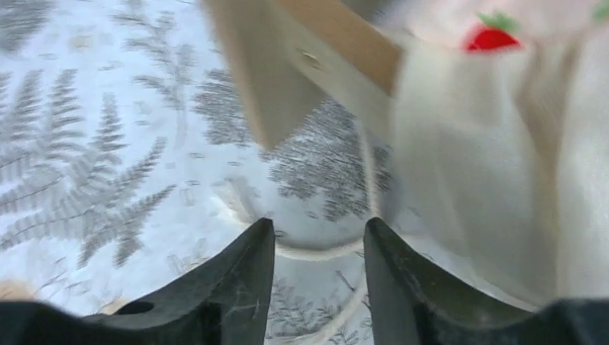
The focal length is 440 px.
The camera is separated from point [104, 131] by twenty-five centimetres.
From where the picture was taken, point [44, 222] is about twenty-three centimetres away.
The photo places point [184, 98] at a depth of twenty-five centimetres.
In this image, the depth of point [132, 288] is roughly twenty-two centimetres.
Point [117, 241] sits twenty-three centimetres from the camera.
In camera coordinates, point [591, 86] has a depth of eight centimetres.
